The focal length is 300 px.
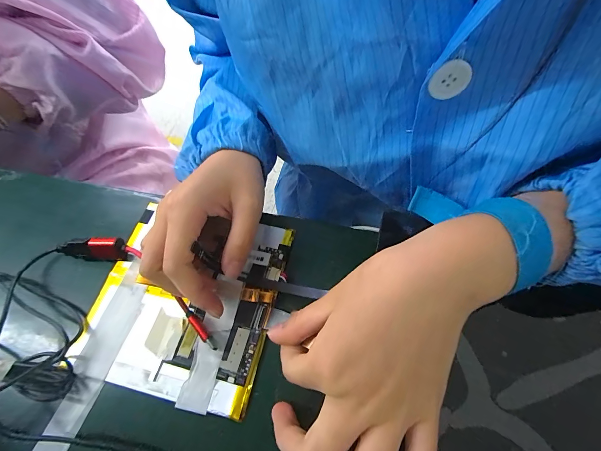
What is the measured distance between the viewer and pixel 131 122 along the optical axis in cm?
57.4

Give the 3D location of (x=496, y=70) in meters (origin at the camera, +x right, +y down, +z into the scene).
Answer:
(0.094, -0.075, 0.143)

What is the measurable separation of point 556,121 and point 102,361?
0.944 feet

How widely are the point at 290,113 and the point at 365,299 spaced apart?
13.7 cm

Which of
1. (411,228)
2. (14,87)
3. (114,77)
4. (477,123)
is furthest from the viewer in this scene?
(114,77)

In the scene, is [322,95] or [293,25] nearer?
[293,25]

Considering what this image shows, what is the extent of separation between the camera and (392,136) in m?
0.190

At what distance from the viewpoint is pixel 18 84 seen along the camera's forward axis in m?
0.313

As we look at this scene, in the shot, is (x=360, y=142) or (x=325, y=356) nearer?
(x=325, y=356)

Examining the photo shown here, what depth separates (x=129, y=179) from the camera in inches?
20.79

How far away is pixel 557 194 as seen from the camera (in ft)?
0.499

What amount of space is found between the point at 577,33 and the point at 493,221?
82mm

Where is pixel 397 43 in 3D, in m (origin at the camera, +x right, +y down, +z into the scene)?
(0.047, -0.087, 0.142)

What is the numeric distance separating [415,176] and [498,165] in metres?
0.050

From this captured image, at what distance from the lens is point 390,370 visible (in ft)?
0.426

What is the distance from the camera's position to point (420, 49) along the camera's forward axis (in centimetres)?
14.1

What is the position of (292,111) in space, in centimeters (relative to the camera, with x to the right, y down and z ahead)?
(-0.6, -8.0, 20.6)

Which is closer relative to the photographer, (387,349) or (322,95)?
(387,349)

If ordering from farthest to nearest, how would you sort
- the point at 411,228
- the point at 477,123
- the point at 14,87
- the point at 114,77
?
the point at 114,77
the point at 14,87
the point at 411,228
the point at 477,123

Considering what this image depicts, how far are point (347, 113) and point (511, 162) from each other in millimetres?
97

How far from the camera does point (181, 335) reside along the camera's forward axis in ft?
0.639

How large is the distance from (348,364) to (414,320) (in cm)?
3.6

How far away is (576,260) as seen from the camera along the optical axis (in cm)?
14.9
